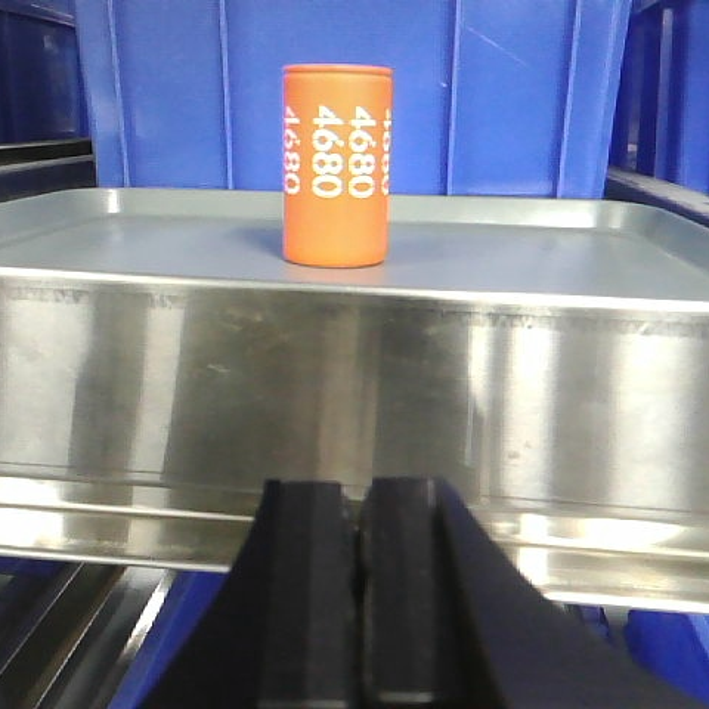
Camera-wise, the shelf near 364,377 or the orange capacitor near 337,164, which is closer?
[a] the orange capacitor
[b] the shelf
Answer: b
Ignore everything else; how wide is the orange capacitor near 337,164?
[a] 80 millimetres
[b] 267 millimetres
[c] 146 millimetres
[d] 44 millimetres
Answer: d
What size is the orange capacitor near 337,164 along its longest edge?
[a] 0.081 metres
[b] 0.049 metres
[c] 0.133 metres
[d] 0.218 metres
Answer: a
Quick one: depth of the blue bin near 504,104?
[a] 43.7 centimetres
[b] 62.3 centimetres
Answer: a
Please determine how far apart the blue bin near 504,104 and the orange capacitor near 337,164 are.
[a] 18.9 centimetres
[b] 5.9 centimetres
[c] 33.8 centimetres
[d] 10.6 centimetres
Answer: a
